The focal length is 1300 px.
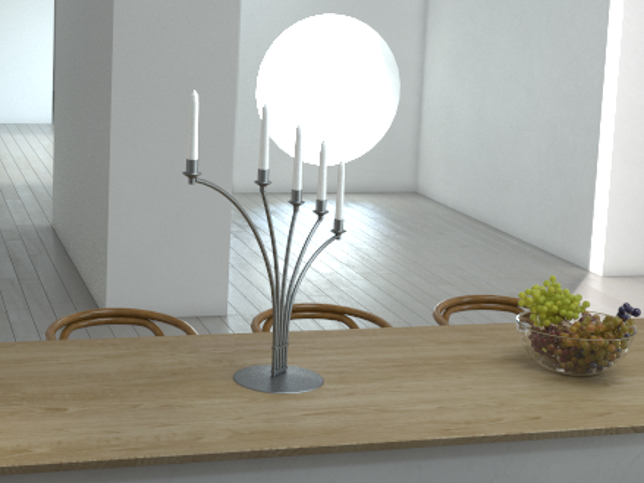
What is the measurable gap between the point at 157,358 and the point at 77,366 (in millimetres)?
251

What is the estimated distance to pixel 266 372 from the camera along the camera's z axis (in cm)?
382

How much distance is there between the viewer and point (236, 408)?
3.55 m

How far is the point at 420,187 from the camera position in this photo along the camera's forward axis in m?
12.0

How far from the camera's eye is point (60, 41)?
919cm

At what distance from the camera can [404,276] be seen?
28.6 feet

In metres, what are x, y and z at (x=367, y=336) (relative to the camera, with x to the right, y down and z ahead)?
(0.15, 0.31, 4.31)

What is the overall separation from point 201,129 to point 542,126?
3428 mm

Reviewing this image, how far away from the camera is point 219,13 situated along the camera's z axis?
7140 mm

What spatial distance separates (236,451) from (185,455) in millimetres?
130

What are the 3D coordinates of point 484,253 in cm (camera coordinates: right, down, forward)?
(119, 8, 957)

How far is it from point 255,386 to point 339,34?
609 inches

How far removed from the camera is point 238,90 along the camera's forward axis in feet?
37.4

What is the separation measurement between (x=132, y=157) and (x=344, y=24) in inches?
473

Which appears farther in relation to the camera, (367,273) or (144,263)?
(367,273)

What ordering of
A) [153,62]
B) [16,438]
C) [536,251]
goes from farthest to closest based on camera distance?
[536,251] → [153,62] → [16,438]

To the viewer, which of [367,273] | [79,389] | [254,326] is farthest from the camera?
[367,273]

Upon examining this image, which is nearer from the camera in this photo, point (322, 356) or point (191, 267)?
point (322, 356)

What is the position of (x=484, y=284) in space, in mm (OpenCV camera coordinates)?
(1065, 274, 8618)

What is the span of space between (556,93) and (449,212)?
6.34ft

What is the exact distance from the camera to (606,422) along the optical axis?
361 cm

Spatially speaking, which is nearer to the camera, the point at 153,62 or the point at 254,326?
the point at 254,326

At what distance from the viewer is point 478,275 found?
29.1 ft
